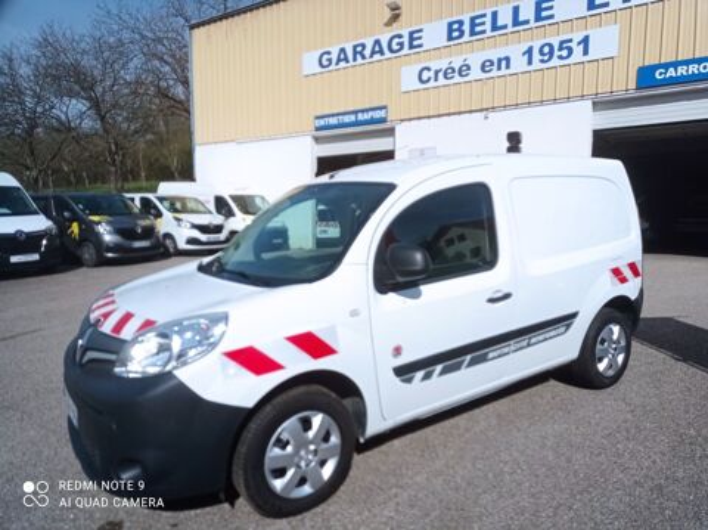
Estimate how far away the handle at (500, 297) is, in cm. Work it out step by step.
Edge pixels: (485, 301), (511, 292)
Real size: about 16.5 cm
Size in pixels = sqrt((511 - 485)^2 + (301 - 292)^2) = 28 px
Focal length: about 570 px
Depth = focal length * real size / size in pixels = 570 * 16.5 / 28 = 335.9 cm
